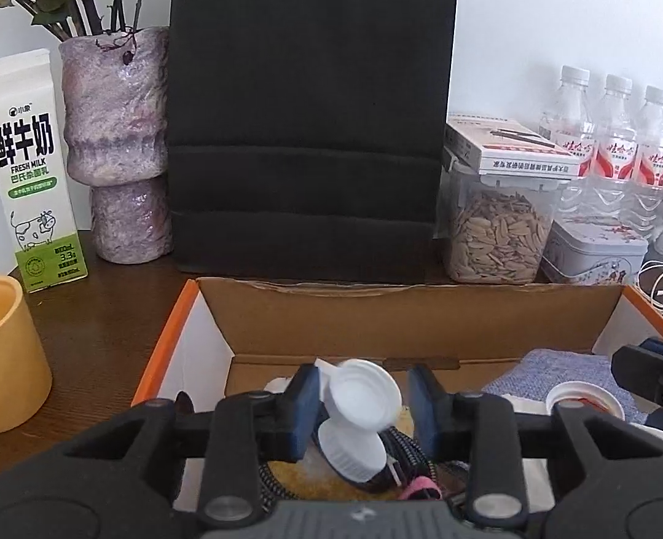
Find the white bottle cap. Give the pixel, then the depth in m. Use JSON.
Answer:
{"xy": [367, 392], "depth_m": 0.189}

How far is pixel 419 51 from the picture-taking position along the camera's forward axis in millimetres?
346

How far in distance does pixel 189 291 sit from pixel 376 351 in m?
0.138

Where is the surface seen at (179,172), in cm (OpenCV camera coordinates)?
(-14.4, -9.0, 40.9)

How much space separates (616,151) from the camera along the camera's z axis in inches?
17.16

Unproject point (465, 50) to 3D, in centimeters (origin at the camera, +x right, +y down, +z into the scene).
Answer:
(14.2, -23.8, 44.2)

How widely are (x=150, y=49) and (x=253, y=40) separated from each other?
0.329 ft

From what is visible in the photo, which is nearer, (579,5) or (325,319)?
(325,319)

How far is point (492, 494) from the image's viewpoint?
0.061 metres

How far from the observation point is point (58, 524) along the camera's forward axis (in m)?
0.050

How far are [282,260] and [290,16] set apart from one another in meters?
0.228

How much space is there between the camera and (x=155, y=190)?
44.3 cm

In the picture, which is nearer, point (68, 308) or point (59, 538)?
point (59, 538)

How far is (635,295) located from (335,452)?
266 millimetres

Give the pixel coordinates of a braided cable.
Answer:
[403,450]

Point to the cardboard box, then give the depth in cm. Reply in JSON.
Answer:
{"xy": [410, 305], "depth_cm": 30.7}

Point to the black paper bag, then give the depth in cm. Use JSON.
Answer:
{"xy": [311, 109], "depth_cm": 38.1}

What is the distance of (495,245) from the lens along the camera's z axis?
1.385ft

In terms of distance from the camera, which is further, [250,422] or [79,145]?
[79,145]

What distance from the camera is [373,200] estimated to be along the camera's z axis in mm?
414

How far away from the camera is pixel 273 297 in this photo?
30.3 centimetres
